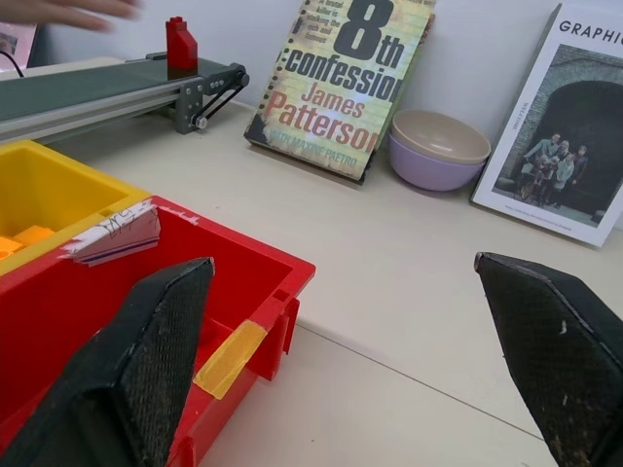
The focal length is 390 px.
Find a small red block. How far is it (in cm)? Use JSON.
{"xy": [179, 43], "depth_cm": 52.8}
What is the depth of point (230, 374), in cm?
16.5
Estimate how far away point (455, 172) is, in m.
0.498
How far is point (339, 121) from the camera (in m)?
0.503
